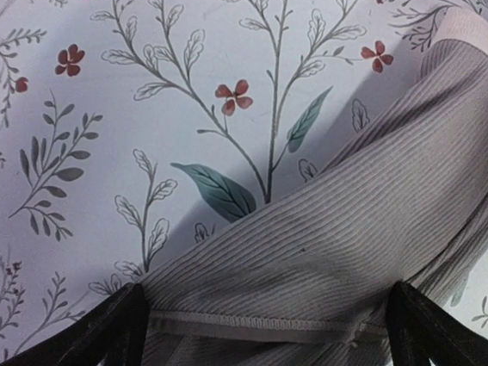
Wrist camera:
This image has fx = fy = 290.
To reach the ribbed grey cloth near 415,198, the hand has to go right.
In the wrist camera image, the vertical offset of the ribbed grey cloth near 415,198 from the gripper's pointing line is four centimetres up.
